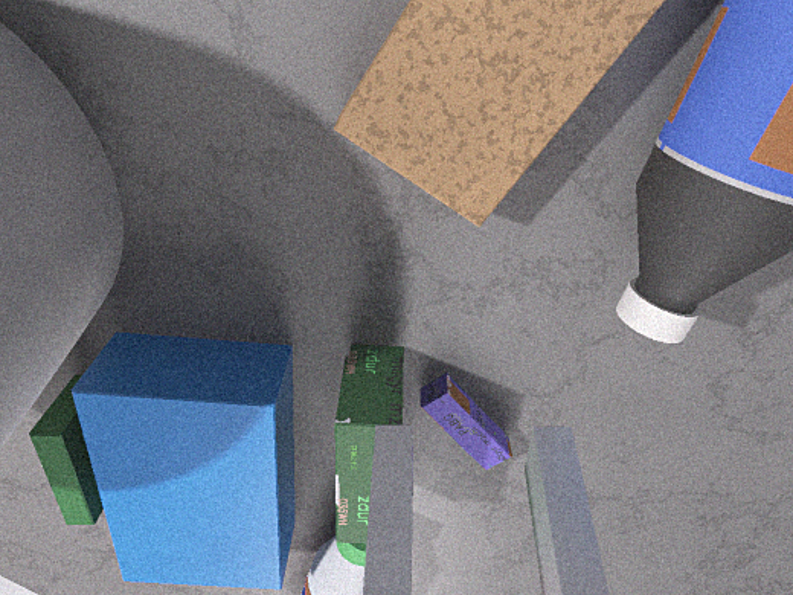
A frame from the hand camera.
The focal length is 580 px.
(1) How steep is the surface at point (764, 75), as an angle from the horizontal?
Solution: 46 deg
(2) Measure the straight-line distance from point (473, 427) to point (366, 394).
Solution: 7.0 cm
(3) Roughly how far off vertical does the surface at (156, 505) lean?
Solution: 90 deg
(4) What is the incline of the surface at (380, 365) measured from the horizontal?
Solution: 90 deg
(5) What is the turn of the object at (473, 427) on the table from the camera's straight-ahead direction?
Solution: 41 deg
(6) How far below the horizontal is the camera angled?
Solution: 59 deg
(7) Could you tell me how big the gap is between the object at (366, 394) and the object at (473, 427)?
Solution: 1.0 cm
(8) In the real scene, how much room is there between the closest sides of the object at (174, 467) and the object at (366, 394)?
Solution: 2.7 cm
